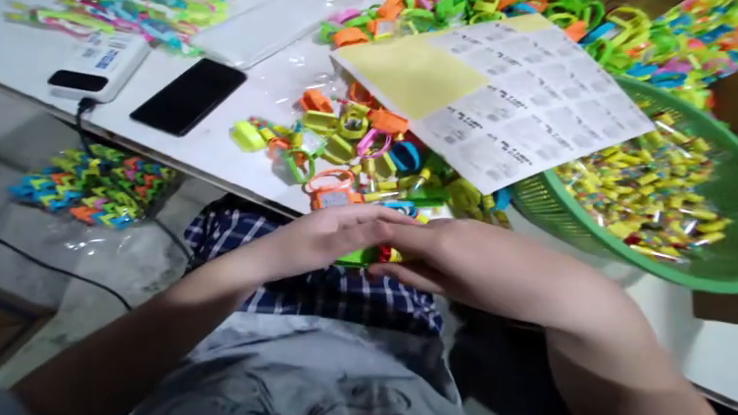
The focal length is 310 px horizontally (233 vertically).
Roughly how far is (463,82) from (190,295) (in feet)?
1.40

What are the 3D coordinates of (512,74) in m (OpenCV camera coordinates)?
(0.185, -0.227, 0.379)

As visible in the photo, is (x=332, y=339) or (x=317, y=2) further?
(x=317, y=2)

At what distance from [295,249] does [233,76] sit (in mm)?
385

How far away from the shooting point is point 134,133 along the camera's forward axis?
0.35 metres

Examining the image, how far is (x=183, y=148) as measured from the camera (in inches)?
14.37

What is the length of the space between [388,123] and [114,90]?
14.30 inches

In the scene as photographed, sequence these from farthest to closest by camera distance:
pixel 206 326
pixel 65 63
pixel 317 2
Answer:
1. pixel 317 2
2. pixel 65 63
3. pixel 206 326

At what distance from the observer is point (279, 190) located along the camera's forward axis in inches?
15.14

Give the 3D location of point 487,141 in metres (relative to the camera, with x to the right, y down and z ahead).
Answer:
(0.135, -0.102, 0.352)

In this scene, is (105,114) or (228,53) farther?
(228,53)

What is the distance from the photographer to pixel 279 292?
1.395 feet

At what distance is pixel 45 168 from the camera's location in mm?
706

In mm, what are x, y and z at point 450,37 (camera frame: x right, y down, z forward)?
(125, -342, 427)

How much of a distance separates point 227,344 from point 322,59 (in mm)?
546

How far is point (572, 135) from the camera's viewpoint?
36.2 cm

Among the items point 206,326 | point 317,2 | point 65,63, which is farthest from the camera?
point 317,2

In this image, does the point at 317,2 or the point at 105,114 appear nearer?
the point at 105,114

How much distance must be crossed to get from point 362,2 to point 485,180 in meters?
0.56

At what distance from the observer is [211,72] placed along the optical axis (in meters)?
0.39

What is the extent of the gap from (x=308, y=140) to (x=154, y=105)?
0.707ft

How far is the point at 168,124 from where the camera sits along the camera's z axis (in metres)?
0.36

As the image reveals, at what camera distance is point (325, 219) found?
0.23 metres
